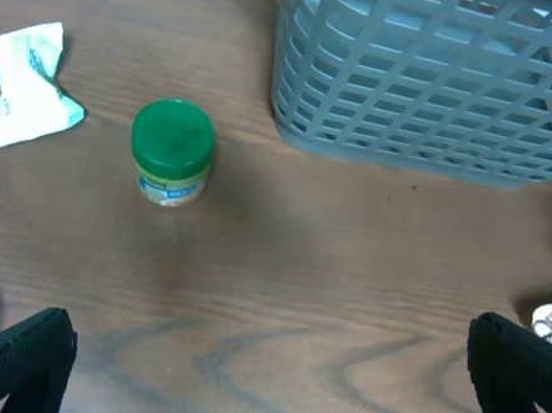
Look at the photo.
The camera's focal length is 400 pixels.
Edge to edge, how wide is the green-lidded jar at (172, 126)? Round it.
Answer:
I'd estimate 6cm.
